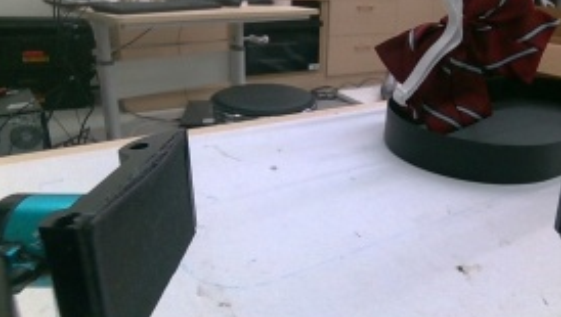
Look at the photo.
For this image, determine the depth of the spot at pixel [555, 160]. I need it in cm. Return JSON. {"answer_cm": 29.9}
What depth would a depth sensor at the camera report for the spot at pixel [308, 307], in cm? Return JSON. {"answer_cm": 19.6}
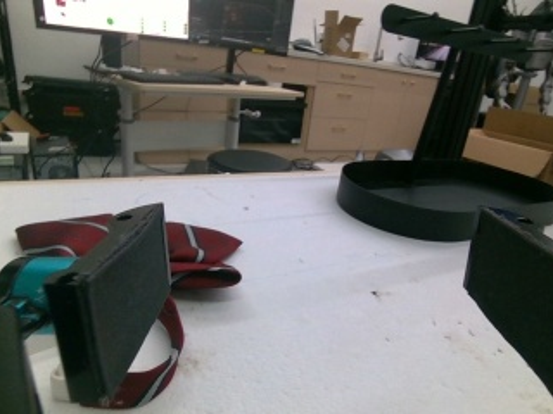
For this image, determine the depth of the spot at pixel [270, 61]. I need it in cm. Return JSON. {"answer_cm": 262.5}
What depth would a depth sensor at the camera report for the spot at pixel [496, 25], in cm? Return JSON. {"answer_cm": 123.9}
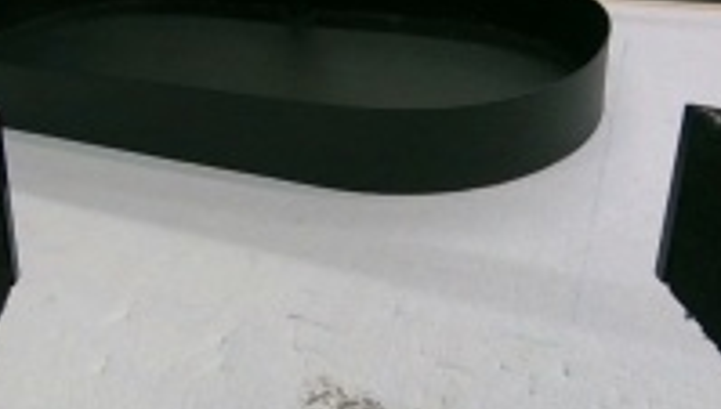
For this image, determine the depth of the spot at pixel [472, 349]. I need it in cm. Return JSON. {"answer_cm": 19.5}
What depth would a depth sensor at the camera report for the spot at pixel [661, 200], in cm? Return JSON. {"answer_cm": 24.7}
